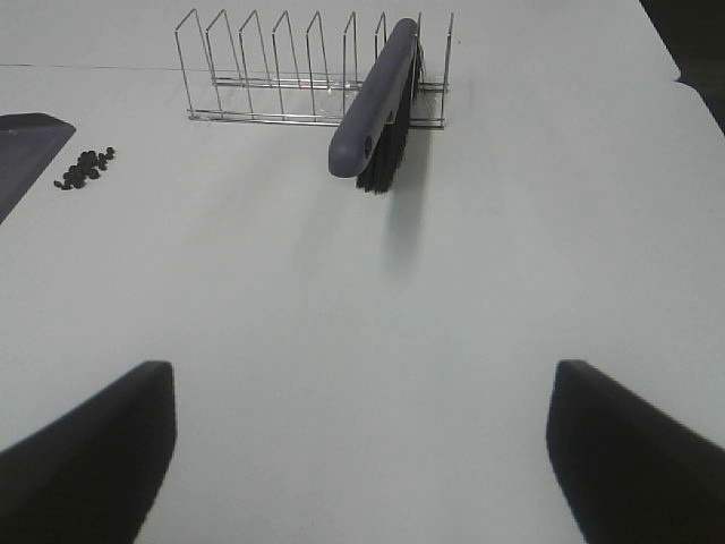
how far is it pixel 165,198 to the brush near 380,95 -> The distance is about 24.4 cm.
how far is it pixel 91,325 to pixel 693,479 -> The distance is about 45.5 cm.
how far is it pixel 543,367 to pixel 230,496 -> The distance is about 23.0 cm.
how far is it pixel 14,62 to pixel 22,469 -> The distance is about 86.3 cm.
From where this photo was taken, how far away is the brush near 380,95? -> About 45.6 cm from the camera.
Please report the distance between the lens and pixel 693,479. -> It's 7.6 cm away.
